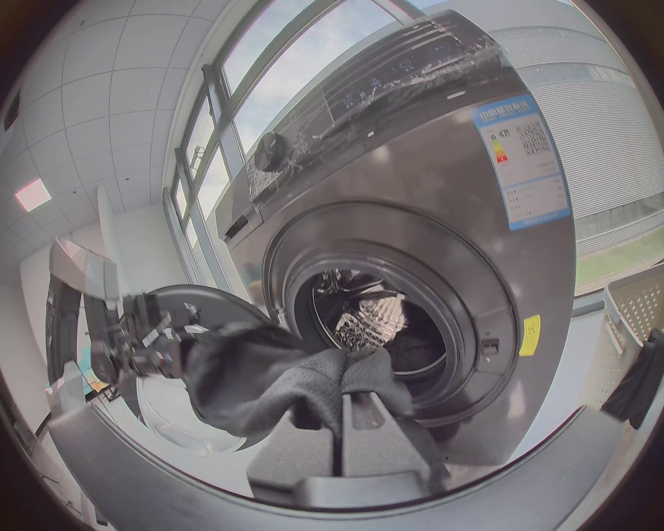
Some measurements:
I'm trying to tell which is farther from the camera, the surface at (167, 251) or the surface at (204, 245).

The surface at (167, 251).

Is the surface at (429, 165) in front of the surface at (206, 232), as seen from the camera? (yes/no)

Yes.

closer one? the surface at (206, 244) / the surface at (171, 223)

The surface at (206, 244).

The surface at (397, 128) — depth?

Around 0.14 meters.

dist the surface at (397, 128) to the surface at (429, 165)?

Around 0.05 meters.

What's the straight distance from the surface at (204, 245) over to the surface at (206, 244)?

Around 0.04 meters.

